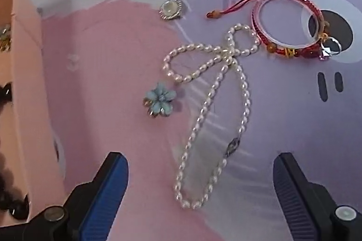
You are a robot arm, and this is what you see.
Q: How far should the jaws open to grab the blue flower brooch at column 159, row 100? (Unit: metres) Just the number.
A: 0.020
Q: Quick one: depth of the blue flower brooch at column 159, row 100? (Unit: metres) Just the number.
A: 0.184
